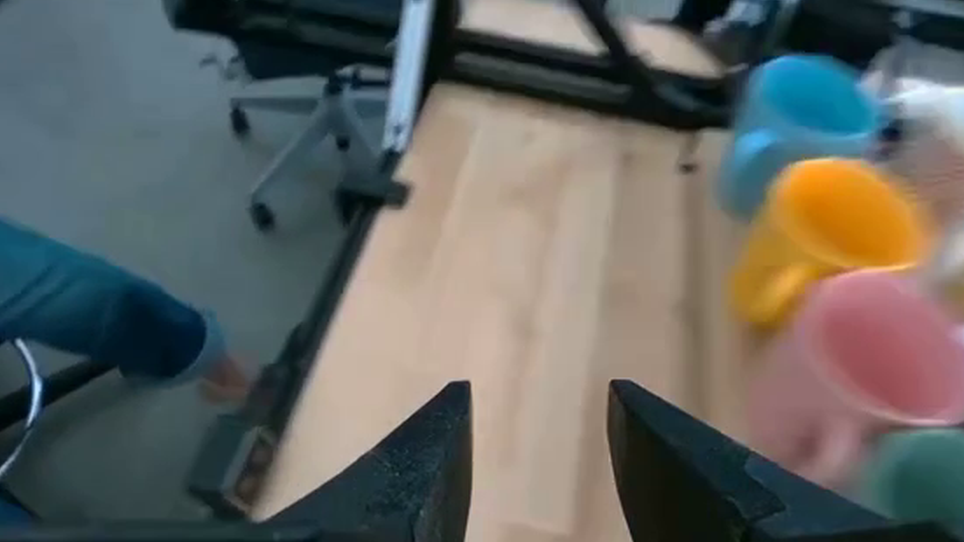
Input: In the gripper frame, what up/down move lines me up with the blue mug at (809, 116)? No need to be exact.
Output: Go 4 cm up.
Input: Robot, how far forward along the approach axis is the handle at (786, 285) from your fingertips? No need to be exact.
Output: 22 cm or so.
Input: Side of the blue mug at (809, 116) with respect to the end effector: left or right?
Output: Looks like right.
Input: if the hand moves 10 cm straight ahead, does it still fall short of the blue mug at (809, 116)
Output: yes
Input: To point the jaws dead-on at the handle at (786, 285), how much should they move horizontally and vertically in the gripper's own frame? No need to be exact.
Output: The gripper should go 17 cm to the right and 5 cm down.
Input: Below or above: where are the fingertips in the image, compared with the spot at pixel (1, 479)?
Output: The fingertips appear above the spot at pixel (1, 479) in the image.
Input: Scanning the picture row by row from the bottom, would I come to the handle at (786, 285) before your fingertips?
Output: No.
